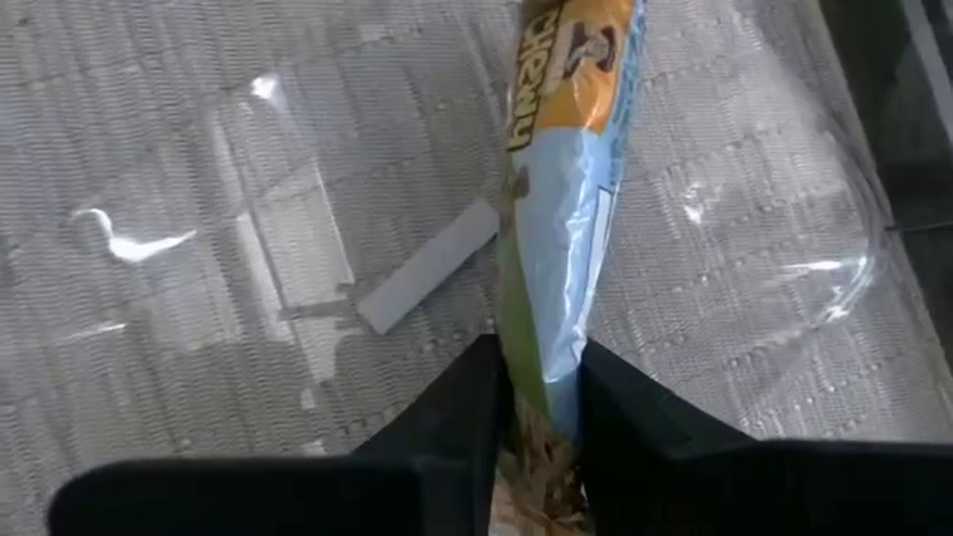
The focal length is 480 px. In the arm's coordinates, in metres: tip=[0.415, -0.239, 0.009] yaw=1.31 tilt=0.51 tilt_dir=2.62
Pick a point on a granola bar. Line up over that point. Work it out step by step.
Granola bar: at (566, 224)
Where the gripper would land: (528, 352)
Error right in the image ~ -0.001 m
Error up in the image ~ 0.022 m
Image right, in the arm's axes = (cos(yaw), sin(yaw)) = (cos(1.31), sin(1.31)) = (0.258, 0.966)
Image up, in the arm's axes = (-sin(yaw), cos(yaw)) = (-0.966, 0.258)
Move = error right * image right + error up * image up = -0.001 * (0.258, 0.966) + 0.022 * (-0.966, 0.258) = (-0.022, 0.005) m
Goal = tip + move = (0.415, -0.239) + (-0.022, 0.005) = (0.393, -0.234) m
Distance to move = sqrt((-0.022)**2 + 0.005**2) = 0.023 m
Lined up before moving (within 0.02 m)? 0.023 >= 0.02, so no
